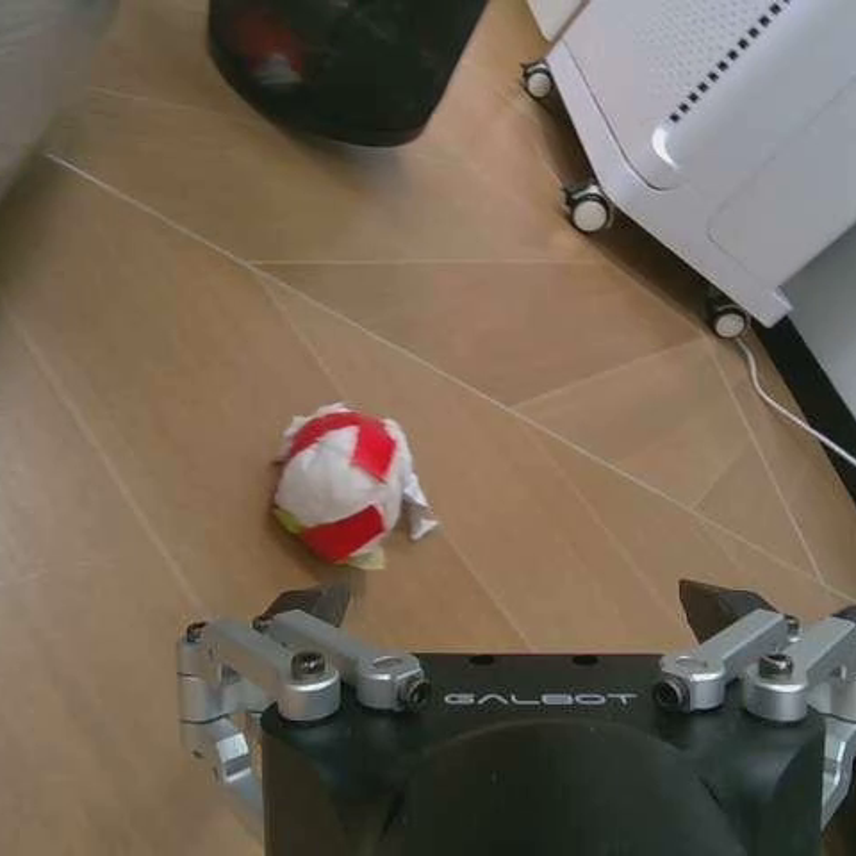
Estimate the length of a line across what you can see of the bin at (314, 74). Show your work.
True size ~ 17.8 cm
Edge pixels: (220, 74), (452, 74)
Size in the image = 452 - 220 = 232 px
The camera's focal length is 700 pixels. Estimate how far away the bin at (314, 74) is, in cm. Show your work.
Distance from the camera = focal length * true size / size in the image = 700 * 17.8 / 232 = 53.7 cm
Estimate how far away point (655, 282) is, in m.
0.986
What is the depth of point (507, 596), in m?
0.373
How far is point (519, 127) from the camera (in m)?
1.036
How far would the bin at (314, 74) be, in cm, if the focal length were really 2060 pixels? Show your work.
Distance from the camera = focal length * true size / size in the image = 2060 * 17.8 / 232 = 158.1 cm
